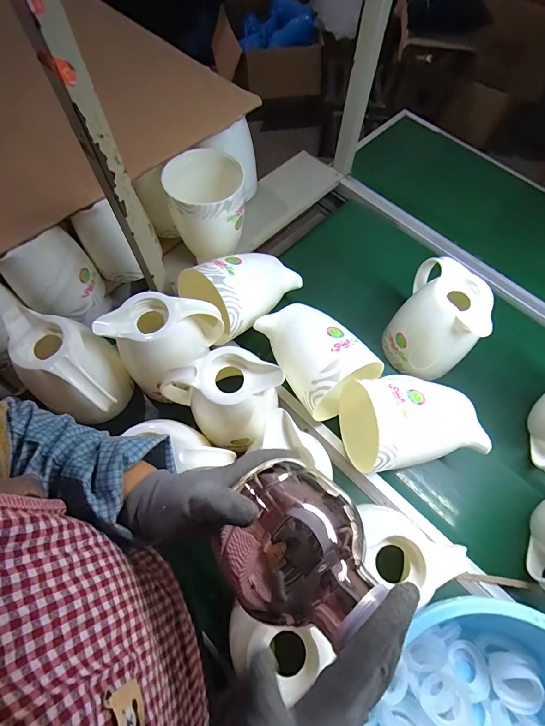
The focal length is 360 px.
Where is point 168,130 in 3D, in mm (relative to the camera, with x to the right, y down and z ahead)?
(-242, -540, 840)

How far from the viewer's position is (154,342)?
1.717ft

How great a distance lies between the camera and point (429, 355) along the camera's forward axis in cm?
66.4

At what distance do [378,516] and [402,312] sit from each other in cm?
37.0

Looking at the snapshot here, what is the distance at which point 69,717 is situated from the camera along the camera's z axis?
190mm

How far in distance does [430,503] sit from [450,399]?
188mm

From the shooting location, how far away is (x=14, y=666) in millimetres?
195

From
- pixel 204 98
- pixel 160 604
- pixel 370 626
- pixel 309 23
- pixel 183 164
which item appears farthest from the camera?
pixel 309 23

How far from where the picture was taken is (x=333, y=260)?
0.875 metres

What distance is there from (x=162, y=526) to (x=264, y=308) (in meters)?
0.455

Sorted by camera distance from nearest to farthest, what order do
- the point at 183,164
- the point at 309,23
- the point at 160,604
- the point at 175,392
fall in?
the point at 160,604 → the point at 175,392 → the point at 183,164 → the point at 309,23

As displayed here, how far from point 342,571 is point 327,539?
3.0cm

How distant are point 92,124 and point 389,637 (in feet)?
1.823

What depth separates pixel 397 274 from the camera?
0.874m

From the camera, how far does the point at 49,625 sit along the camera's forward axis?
220 mm

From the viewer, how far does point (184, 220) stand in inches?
26.17

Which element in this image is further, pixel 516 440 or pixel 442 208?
pixel 442 208

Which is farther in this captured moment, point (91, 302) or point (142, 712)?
point (91, 302)

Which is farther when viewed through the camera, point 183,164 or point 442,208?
point 442,208

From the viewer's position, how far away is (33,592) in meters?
0.222

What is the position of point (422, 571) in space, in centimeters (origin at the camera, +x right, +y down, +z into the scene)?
(17.4, 24.2, 41.9)

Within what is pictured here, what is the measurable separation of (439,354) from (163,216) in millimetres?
603

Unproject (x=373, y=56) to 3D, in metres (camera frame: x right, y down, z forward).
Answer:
(0.199, -0.603, 0.712)
